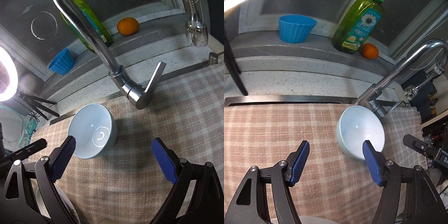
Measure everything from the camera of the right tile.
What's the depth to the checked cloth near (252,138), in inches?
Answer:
The checked cloth near (252,138) has a depth from the camera of 5.8 in.
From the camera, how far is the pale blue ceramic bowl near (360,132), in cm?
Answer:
Seen from the camera, the pale blue ceramic bowl near (360,132) lies at a depth of 22.3 cm.
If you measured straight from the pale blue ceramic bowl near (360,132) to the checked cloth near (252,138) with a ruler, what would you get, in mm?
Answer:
Going straight from the pale blue ceramic bowl near (360,132) to the checked cloth near (252,138) covers 221 mm.
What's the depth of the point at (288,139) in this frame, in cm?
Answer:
Seen from the camera, the point at (288,139) lies at a depth of 18.0 cm.
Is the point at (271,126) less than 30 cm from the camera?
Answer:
Yes
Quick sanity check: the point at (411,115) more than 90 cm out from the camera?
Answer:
No
